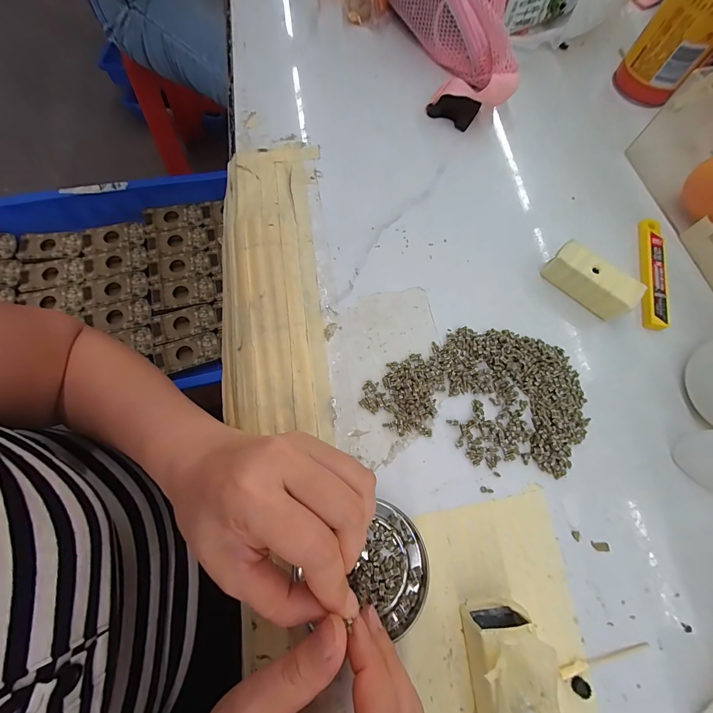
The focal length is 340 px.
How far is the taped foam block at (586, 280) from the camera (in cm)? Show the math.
Endpoints: (554, 254), (633, 309)
Physical size ≈ 7.5 cm
Apparent size = √((633 − 554)² + (309 − 254)²) = 96 px
Distance from the camera = focal length × physical size / apparent size = 340 × 7.5 / 96 = 26.6 cm
